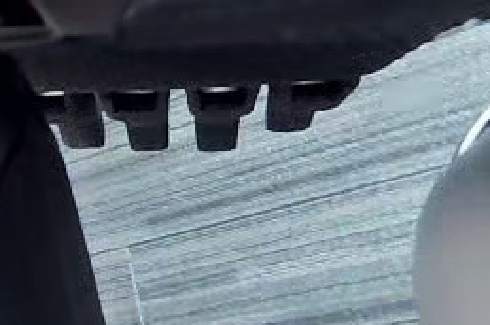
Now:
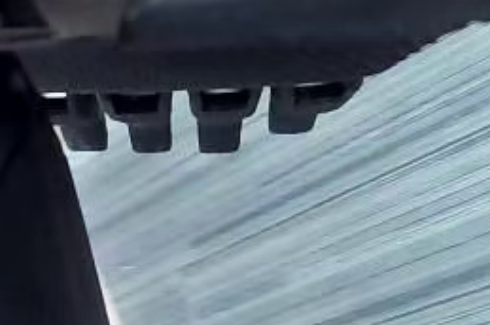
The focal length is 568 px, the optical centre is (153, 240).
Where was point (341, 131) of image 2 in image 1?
[324, 136]
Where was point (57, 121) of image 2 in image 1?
on the gripper
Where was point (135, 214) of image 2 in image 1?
[93, 176]
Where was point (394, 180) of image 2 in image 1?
[363, 198]
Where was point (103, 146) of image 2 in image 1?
on the gripper
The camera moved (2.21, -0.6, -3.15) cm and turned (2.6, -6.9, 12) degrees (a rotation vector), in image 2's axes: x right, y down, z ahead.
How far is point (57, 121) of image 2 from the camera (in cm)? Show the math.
Same point in image 1: it moves with the camera, so can't triangulate
Estimated depth ≈ 11.5 cm
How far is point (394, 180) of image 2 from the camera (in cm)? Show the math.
Same point in image 1: (363, 198)
Lens distortion: small
Without the rotation = (363, 198) rotated by (-2.6, 6.9, -12) degrees = (432, 170)
Parallax in x = 432 − 394 = 38 px
Pixels from centre = 432 − 153 = 279 px
Depth = (focal length × move right − pixels from centre × move ahead) / parallax = (568 × 2.21 − 279 × (-3.15)) / 38 = (1255.28 − (-878.85)) / 38 = 2134.13 / 38 = 56.2 cm
